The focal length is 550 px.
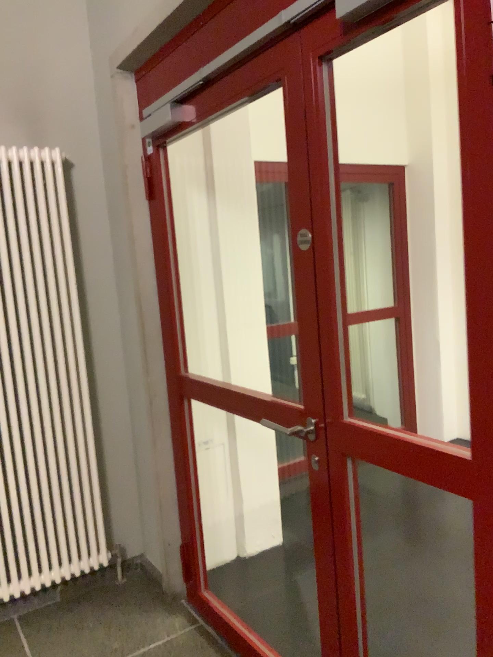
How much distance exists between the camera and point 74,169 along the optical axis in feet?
8.65

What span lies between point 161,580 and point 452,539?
1.51 meters

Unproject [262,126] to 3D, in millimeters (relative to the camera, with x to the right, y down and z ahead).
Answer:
(108, -1277, 3600)

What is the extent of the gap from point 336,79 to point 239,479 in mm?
2986

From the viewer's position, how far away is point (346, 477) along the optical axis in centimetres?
154

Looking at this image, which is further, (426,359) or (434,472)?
(426,359)

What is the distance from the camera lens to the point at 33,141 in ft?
8.30

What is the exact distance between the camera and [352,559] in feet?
5.18

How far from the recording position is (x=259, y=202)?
334cm

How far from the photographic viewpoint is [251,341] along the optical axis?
286 centimetres

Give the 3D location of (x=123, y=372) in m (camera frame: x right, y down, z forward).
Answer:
(-0.60, 0.25, 2.72)

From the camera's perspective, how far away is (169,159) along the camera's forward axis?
259 cm

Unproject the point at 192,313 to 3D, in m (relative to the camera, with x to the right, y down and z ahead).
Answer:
(-0.26, -0.04, 2.72)

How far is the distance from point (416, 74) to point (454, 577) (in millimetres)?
3374

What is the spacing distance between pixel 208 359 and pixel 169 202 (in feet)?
2.67

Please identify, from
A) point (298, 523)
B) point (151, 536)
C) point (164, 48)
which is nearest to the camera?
point (164, 48)

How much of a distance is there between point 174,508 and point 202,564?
0.35 metres

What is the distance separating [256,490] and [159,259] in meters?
1.37

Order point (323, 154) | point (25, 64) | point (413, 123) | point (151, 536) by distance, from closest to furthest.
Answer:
1. point (323, 154)
2. point (25, 64)
3. point (151, 536)
4. point (413, 123)

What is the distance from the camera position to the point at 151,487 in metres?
2.72

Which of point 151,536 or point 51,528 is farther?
point 151,536

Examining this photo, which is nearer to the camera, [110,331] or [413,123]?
[110,331]

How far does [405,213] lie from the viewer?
169 inches
